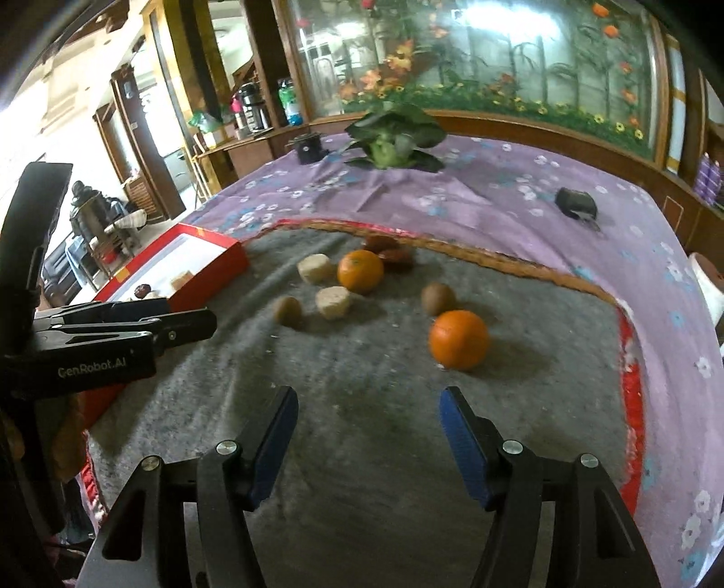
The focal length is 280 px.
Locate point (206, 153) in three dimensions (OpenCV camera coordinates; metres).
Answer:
(-1.153, -1.222, 1.507)

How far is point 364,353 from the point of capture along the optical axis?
7.10 inches

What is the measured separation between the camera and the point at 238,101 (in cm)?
134.8

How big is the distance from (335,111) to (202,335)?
5.034 ft

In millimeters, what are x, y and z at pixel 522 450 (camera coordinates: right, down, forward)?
(48, 39, 68)

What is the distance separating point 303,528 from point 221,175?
2.425m

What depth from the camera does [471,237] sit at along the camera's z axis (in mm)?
234

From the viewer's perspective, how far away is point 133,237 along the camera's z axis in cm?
250.3

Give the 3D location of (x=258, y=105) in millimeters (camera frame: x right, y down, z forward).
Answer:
(-704, -1426, 1325)

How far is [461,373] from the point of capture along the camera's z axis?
0.159 m

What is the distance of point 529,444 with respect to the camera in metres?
0.121

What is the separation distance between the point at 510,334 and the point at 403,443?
0.328 feet

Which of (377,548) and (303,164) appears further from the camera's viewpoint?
(303,164)

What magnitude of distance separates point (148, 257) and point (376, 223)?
15.32 inches

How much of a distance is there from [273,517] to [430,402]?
11.0cm

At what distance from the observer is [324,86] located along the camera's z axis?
1.086m

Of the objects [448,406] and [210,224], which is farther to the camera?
[210,224]

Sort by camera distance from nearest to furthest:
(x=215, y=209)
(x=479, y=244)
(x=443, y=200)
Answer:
(x=479, y=244), (x=443, y=200), (x=215, y=209)

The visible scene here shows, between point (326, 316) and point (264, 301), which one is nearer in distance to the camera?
point (326, 316)

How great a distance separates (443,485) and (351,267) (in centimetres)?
15.6

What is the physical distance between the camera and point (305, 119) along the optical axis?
122.7cm

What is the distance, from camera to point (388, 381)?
0.540ft

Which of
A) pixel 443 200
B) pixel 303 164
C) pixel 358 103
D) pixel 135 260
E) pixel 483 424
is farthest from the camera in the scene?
pixel 358 103
